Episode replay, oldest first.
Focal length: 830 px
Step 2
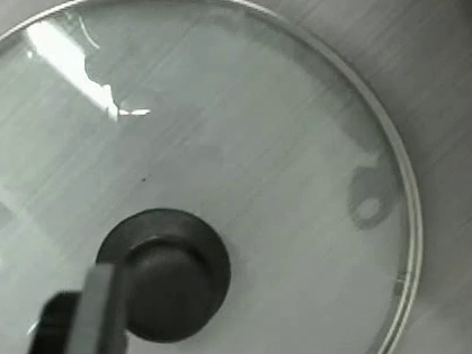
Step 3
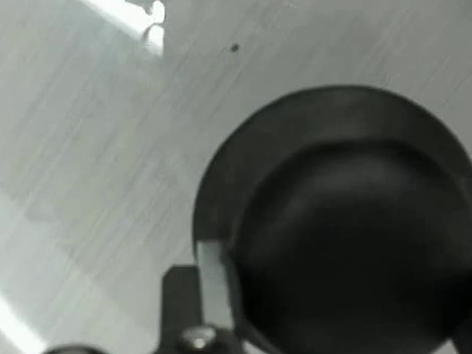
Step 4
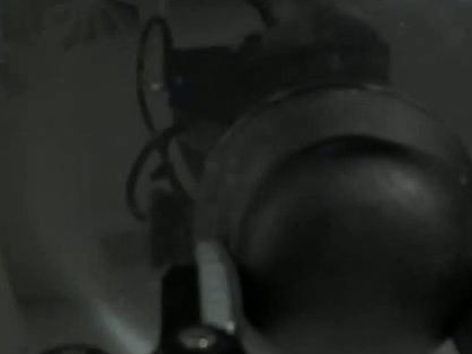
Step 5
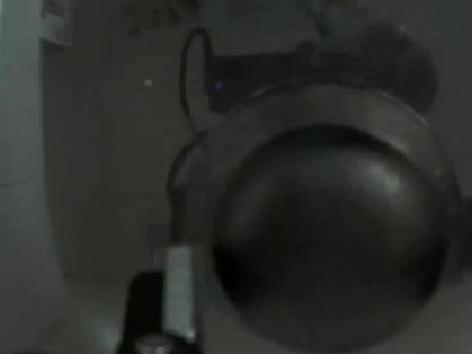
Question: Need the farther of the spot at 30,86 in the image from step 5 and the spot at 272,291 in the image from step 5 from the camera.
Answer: My answer is the spot at 30,86 in the image from step 5.

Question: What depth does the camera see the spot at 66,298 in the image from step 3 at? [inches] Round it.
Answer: I'd estimate 15 in.

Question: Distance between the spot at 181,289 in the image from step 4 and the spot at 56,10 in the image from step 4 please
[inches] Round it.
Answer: It comes to 4 in.

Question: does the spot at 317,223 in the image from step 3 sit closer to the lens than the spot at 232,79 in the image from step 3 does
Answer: yes

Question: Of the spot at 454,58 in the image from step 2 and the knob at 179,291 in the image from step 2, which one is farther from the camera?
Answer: The spot at 454,58 in the image from step 2 is further away.

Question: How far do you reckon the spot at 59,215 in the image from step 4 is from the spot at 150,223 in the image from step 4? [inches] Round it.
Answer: roughly 1 in

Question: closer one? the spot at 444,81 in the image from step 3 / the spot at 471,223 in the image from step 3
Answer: The spot at 471,223 in the image from step 3 is closest.

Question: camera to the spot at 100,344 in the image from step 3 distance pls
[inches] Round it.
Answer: Roughly 16 in.

